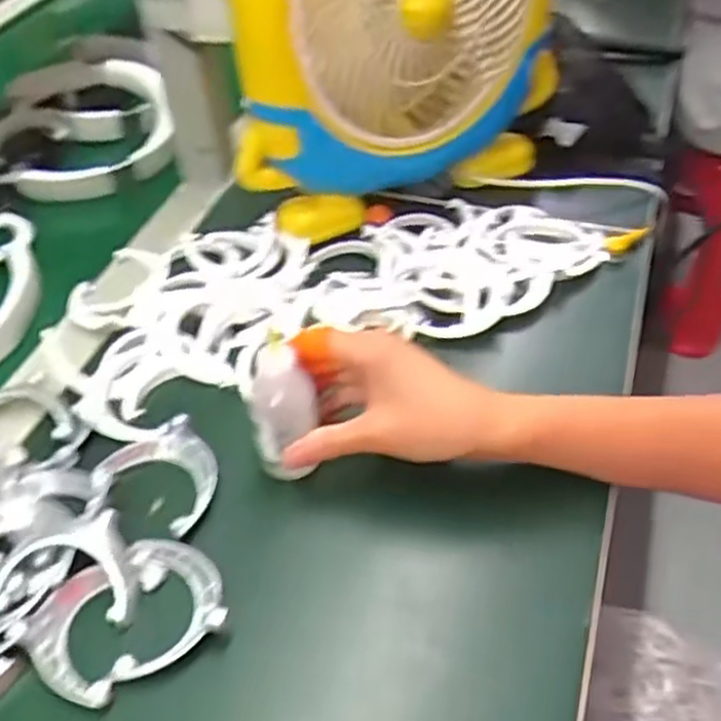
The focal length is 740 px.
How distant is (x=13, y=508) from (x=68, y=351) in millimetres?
114

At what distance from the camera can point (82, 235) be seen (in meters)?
0.700

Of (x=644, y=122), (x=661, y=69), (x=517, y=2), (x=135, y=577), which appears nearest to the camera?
(x=135, y=577)

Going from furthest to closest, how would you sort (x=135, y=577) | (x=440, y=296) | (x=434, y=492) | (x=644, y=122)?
(x=644, y=122) → (x=440, y=296) → (x=434, y=492) → (x=135, y=577)

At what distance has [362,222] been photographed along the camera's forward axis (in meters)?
0.601

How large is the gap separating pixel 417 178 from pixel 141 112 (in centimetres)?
29.9

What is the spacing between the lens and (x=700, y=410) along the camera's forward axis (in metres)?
0.405

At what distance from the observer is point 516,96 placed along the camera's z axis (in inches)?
24.02

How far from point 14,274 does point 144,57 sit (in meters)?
0.292

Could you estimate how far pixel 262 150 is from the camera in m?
0.545

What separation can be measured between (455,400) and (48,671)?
9.52 inches

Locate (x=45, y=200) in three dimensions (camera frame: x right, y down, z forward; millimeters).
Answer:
(-280, -139, 666)

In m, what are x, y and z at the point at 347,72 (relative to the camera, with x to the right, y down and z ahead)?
(-0.010, -0.211, 0.567)

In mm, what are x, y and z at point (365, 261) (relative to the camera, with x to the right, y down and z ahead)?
(3, -72, 559)

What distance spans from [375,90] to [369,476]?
12.37 inches

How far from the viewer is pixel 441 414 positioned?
1.275ft

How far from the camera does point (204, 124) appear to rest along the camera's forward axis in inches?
24.24

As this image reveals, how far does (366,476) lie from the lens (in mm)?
426

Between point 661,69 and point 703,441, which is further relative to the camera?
point 661,69

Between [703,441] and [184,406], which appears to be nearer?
[703,441]

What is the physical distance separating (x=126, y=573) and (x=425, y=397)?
7.13 inches

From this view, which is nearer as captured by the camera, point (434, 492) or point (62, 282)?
point (434, 492)

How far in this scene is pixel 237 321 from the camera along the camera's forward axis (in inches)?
19.51
